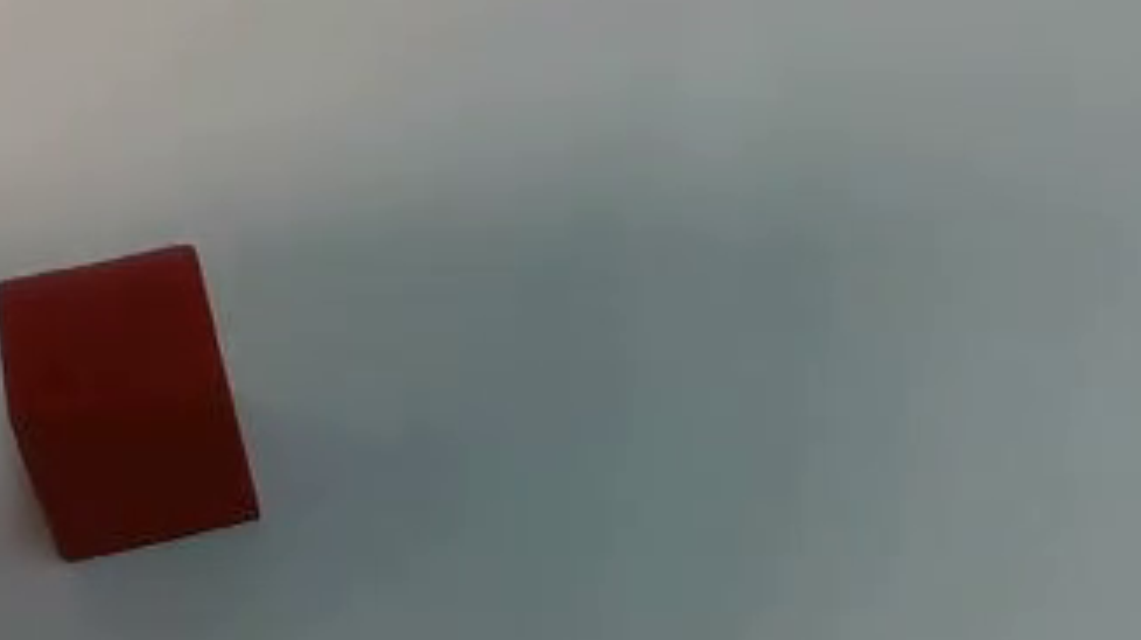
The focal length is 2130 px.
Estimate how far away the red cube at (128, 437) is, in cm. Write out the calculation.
Real size ≈ 6.7 cm
Edge pixels: (87, 266), (153, 541)
Apparent size = √((153 − 87)² + (541 − 266)²) = 283 px
Distance = focal length × real size ÷ apparent size = 2130 × 6.7 ÷ 283 = 50.4 cm
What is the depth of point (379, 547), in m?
0.51
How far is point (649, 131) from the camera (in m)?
0.61
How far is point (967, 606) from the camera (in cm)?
48.6
